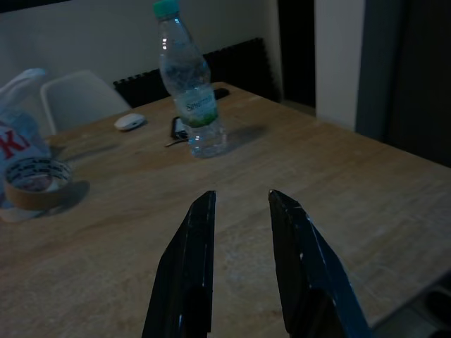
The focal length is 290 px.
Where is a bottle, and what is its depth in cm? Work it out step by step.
Location: (184, 67)
Edges: (166, 86), (209, 69)
Size in pixels = √((209 - 166)² + (86 - 69)²) = 46 px
Actual size ≈ 6.6 cm
Distance from the camera = focal length · actual size / size in pixels = 290 · 6.6 / 46 = 41.6 cm
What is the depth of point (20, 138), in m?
0.48
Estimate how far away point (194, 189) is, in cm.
39.3
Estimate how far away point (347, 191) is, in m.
0.33
